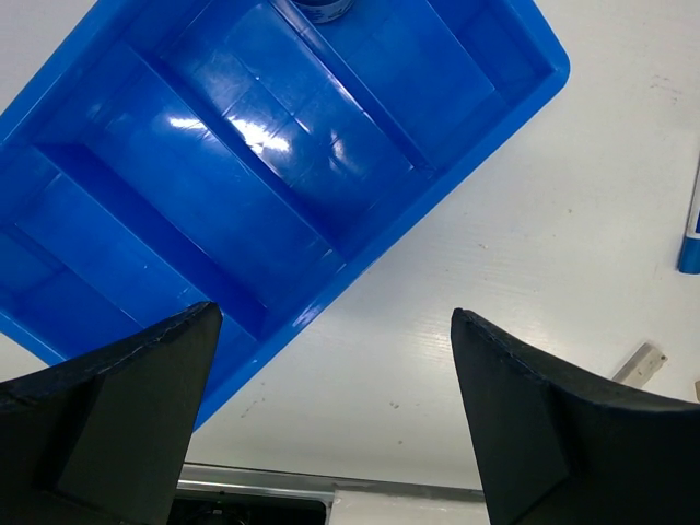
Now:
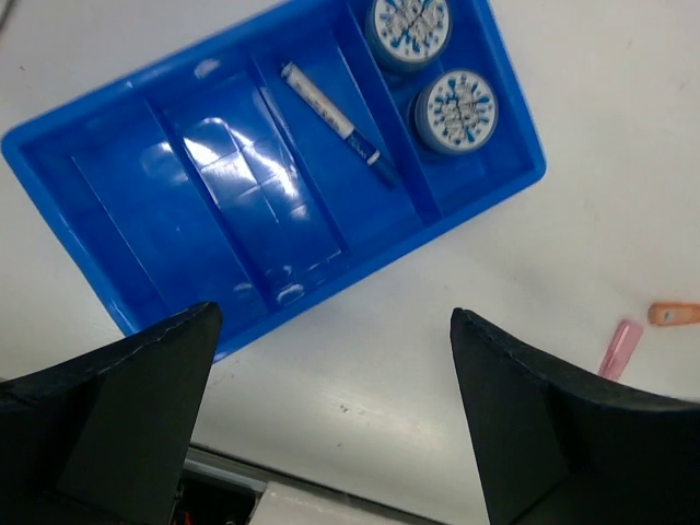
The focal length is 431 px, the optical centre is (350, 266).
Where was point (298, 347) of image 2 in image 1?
[322, 354]
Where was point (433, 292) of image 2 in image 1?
[465, 255]
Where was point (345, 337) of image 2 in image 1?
[372, 332]
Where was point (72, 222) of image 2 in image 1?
[16, 310]
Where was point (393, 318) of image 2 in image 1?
[423, 298]
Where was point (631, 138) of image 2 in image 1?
out of view
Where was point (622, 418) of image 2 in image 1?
on the gripper
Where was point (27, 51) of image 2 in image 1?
out of view
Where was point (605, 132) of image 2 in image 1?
out of view
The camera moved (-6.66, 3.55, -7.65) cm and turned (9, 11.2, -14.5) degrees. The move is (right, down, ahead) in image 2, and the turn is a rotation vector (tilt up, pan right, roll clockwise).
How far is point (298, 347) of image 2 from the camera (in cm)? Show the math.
In image 1: (322, 354)
Lens distortion: small
Without the rotation = (322, 354) rotated by (-9, -11.2, 14.5) degrees = (200, 410)
Shift in x = 200 − 298 = -98 px
Pixels from centre = 200 − 350 = -150 px
Depth = (focal length × move right − pixels from centre × move ahead) ÷ shift = (431 × (-6.66) − (-150) × (-7.65)) ÷ (-98) = (-2870.46 − 1147.5) ÷ (-98) = -4017.96 ÷ (-98) = 41.0 cm
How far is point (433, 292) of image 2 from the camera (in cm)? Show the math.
In image 1: (465, 255)
Lens distortion: small
Without the rotation = (465, 255) rotated by (-9, -11.2, 14.5) degrees = (370, 340)
Shift in x = 370 − 433 = -63 px
Pixels from centre = 370 − 350 = 20 px
Depth = (focal length × move right − pixels from centre × move ahead) ÷ shift = (431 × (-6.66) − 20 × (-7.65)) ÷ (-63) = (-2870.46 − (-153)) ÷ (-63) = -2717.46 ÷ (-63) = 43.1 cm
